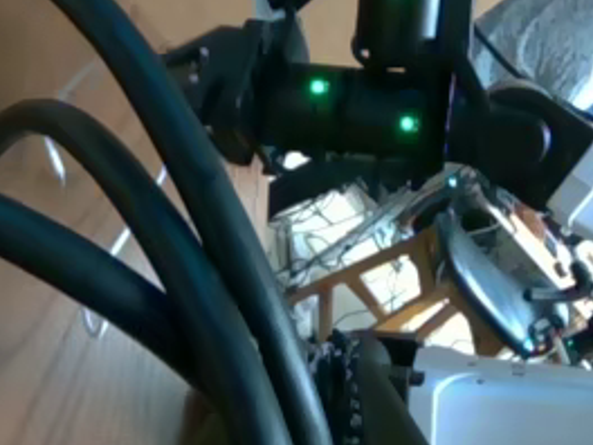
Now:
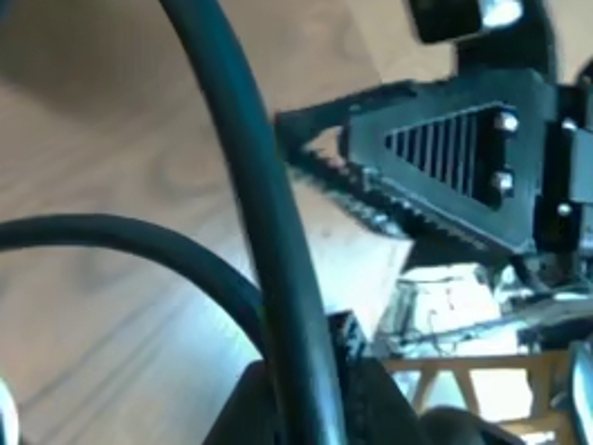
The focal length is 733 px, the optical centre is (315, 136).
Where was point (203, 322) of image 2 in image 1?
[111, 351]
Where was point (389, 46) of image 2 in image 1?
[184, 25]
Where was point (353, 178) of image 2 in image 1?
moved
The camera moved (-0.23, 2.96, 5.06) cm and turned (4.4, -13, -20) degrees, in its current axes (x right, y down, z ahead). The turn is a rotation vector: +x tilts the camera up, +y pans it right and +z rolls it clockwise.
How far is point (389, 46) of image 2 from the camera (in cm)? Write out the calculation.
In image 1: (184, 25)
Lens distortion: small
Corrected for the turn = (184, 25) rotated by (-4.4, 13, 20) degrees = (384, 73)
Parallax in y = 73 - 46 = 27 px
Pixels from centre = 73 - 136 = -63 px
Depth = (focal length × move down - pixels from centre × move ahead) / parallax = (733 × 2.96 - (-63) × 5.06) / 27 = (2169.68 - (-318.78)) / 27 = 2488.46 / 27 = 92.2 cm
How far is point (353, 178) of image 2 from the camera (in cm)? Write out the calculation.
In image 1: it moved, so can't triangulate
Depth ≈ 23.7 cm
